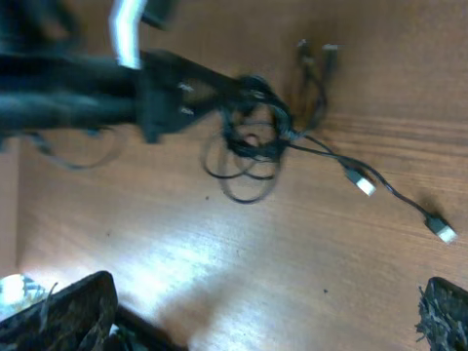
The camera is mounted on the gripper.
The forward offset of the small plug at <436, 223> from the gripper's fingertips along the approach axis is 16.2 centimeters.
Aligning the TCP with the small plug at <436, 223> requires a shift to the right.
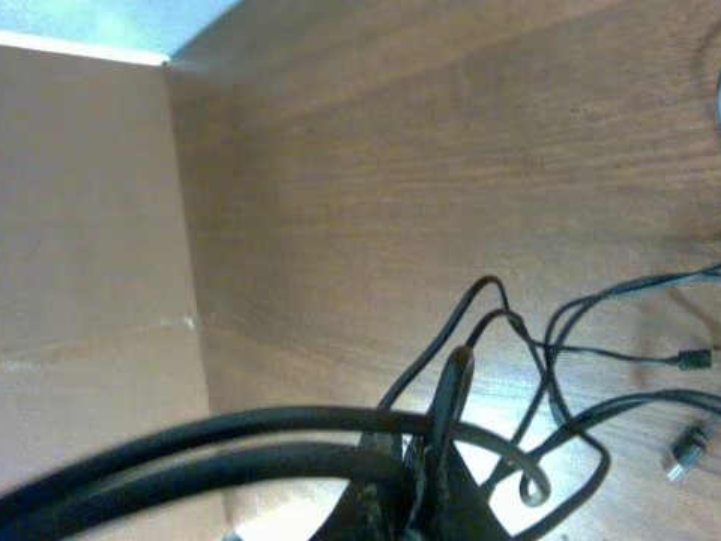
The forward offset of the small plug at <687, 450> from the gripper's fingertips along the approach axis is 14.1 centimeters.
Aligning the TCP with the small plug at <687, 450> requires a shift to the right.
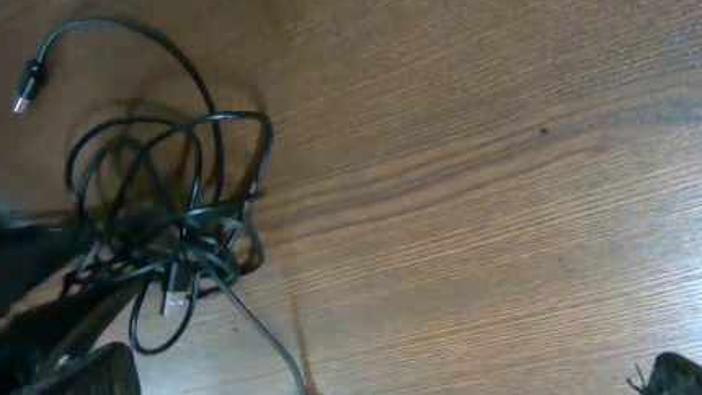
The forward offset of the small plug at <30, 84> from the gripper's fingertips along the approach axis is 22.2 centimeters.
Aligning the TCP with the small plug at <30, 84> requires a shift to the left.
